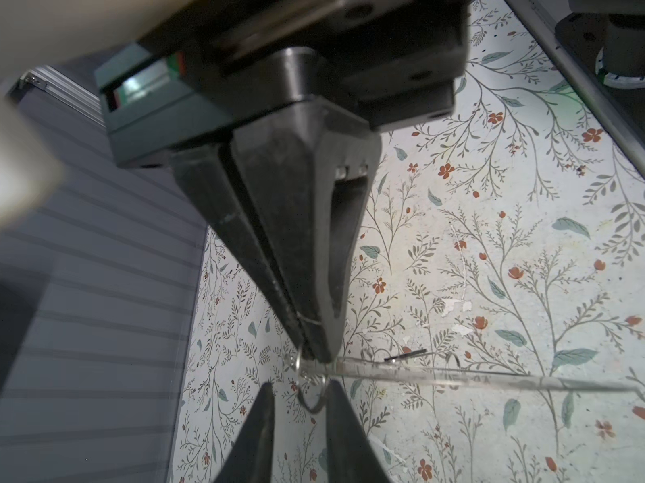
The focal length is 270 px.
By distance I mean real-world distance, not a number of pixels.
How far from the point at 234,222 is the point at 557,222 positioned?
0.32 m

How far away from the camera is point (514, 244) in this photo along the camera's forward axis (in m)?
0.29

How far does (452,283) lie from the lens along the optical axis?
31.6 centimetres

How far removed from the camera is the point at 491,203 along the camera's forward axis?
12.66 inches

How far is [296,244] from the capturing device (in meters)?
0.07

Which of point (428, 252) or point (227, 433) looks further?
point (227, 433)

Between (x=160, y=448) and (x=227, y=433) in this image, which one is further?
(x=160, y=448)

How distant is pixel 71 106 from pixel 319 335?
0.78 m

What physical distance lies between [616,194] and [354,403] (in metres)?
0.32

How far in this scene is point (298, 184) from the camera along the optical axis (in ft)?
0.20

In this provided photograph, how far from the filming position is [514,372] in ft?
0.86

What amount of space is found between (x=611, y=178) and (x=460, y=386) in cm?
22.5

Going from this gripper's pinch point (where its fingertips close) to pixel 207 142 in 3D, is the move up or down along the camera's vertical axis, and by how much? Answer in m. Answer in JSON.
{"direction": "up", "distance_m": 0.075}

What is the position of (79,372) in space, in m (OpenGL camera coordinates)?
(-0.430, -0.216, -0.441)

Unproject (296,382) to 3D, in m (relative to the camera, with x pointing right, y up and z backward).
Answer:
(-0.039, -0.189, -0.387)

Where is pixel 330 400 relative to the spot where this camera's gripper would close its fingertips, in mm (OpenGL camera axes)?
(12, 6, 10)

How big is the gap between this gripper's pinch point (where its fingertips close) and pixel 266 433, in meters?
0.02

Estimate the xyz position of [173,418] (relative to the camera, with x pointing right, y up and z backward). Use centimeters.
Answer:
(-31.6, -34.9, -54.5)

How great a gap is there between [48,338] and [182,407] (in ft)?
0.86

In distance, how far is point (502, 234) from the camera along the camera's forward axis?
0.999ft

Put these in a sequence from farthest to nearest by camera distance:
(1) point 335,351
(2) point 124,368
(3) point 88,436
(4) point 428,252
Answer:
(2) point 124,368, (3) point 88,436, (4) point 428,252, (1) point 335,351

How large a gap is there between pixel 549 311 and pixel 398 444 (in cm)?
18.8

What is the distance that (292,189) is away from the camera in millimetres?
63

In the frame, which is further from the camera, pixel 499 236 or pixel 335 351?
pixel 499 236

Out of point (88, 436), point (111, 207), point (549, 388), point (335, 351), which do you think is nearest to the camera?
point (335, 351)

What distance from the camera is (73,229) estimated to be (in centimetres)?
49.1

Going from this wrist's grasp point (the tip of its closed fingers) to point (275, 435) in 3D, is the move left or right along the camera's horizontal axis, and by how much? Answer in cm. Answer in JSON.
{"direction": "left", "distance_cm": 5.9}
